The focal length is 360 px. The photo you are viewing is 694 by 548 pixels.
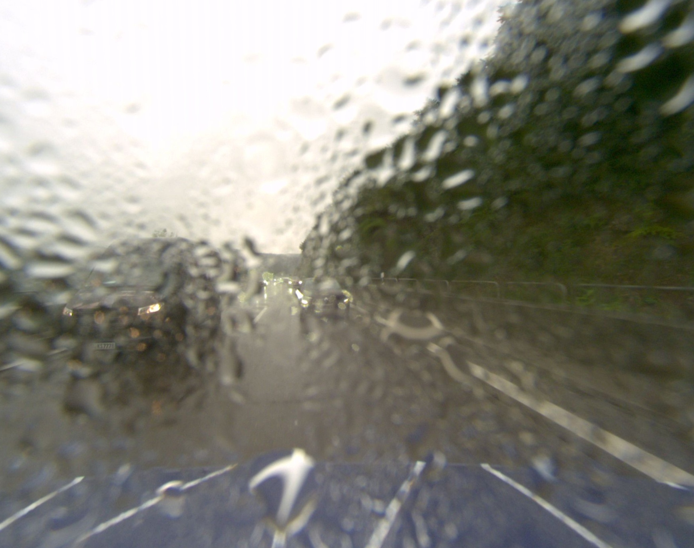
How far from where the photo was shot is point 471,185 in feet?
120

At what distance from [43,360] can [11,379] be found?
155cm

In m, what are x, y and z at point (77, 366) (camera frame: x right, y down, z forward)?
(-5.28, 1.81, 6.46)

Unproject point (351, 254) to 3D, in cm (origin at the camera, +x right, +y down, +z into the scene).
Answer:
(19, -230, 4364)

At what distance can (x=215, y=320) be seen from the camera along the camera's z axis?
36.1 ft

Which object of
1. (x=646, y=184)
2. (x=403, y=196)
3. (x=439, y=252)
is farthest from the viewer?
(x=403, y=196)

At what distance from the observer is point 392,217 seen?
44.9 metres

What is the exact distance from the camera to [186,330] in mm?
7586

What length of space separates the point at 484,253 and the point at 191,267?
24743mm

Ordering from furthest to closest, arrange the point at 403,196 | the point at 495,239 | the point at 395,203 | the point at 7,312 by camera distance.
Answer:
the point at 395,203 > the point at 403,196 > the point at 495,239 > the point at 7,312

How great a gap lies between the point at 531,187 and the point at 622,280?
9.94m

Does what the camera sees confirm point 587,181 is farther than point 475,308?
Yes

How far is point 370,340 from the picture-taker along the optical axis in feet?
29.2

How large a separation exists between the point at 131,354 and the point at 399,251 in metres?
34.4

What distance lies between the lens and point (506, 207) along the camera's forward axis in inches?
1218

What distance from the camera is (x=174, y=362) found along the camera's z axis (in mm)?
6812

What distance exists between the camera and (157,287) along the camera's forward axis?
7.13 m

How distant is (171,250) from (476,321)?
7.06 meters

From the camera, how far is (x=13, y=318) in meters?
7.69

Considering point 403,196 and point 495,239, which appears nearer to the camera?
point 495,239

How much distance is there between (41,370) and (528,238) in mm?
26415

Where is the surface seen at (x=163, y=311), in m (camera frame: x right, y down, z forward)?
(-3.56, 0.73, 6.61)

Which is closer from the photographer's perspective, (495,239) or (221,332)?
(221,332)
